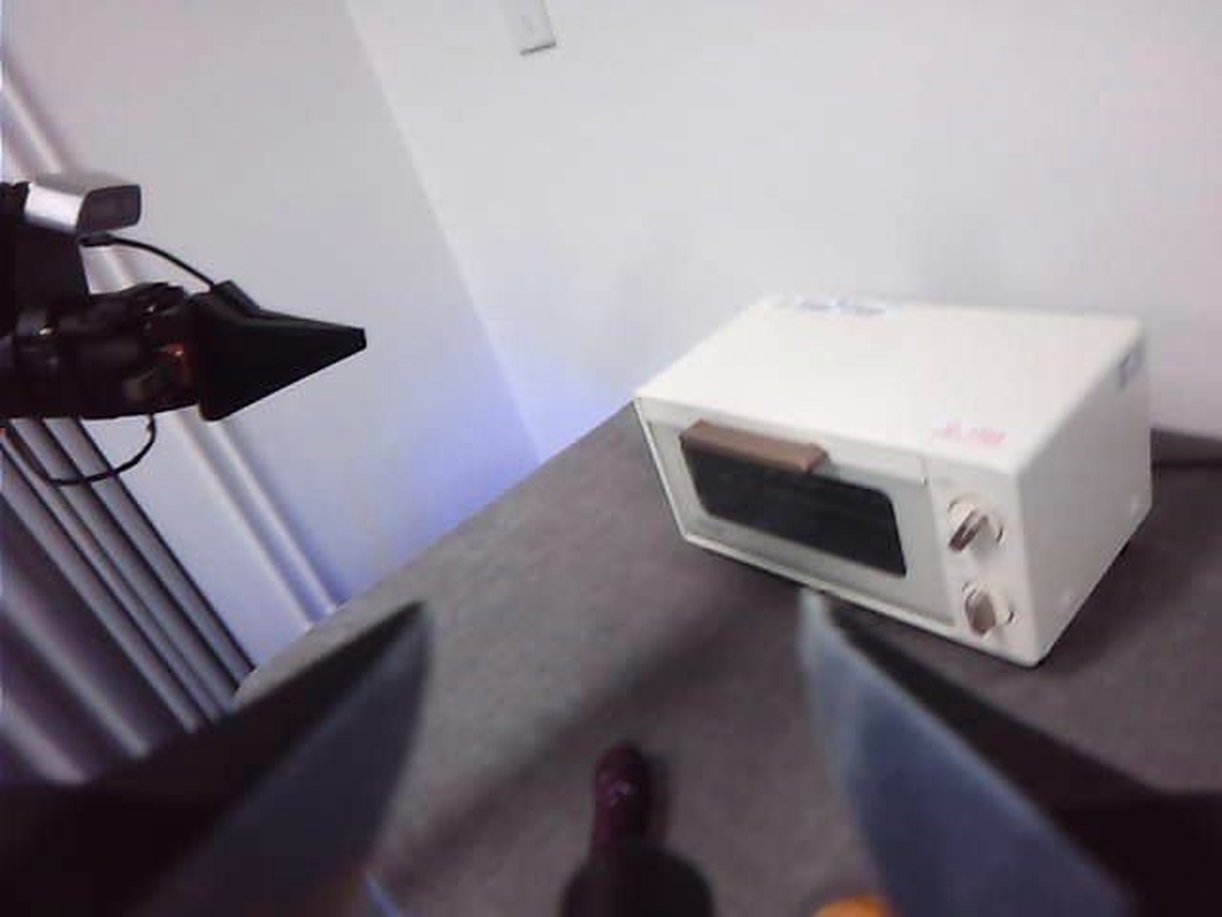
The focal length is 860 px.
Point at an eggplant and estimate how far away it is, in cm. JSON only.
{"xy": [617, 778], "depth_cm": 63.6}
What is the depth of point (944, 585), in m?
0.629
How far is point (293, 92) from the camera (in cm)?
136.2
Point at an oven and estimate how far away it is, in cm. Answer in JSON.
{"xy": [896, 478], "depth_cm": 59.9}
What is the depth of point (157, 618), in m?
1.490
